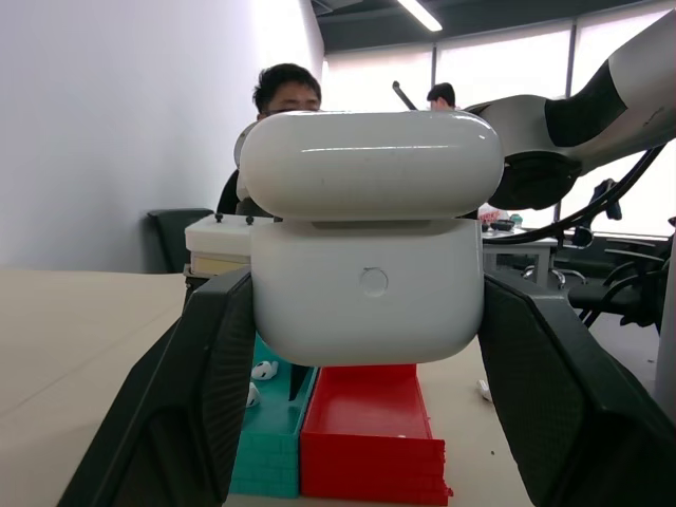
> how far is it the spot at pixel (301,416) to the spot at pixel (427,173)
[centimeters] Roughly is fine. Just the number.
20
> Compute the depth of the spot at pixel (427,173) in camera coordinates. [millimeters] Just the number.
77
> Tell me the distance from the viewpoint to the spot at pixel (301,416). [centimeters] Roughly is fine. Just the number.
24
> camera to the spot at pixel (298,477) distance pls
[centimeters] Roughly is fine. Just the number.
22
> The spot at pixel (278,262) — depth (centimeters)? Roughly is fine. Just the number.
9
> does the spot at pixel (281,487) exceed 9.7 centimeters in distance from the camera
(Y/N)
Y
